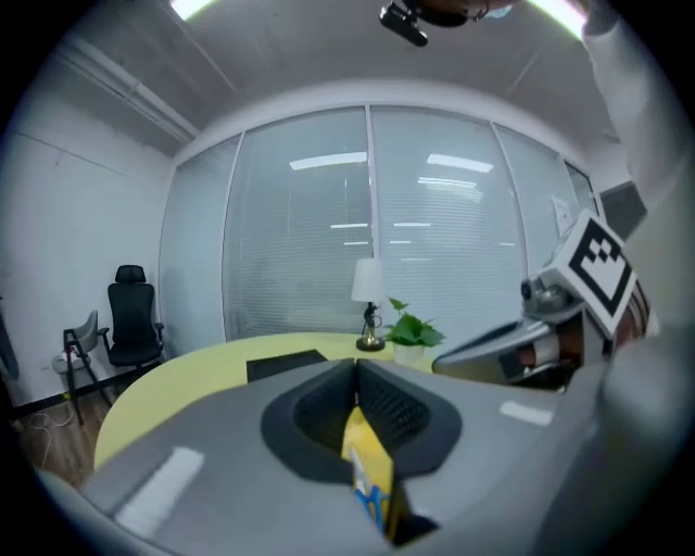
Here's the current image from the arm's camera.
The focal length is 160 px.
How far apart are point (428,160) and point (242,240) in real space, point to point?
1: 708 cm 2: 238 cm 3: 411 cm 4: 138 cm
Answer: 4
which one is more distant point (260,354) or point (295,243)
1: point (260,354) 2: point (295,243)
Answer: 2
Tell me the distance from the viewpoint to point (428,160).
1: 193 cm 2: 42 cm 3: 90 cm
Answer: 3
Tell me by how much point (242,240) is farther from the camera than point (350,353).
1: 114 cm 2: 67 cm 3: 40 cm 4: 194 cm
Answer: 3
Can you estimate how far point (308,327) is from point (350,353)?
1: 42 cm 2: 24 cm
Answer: 1
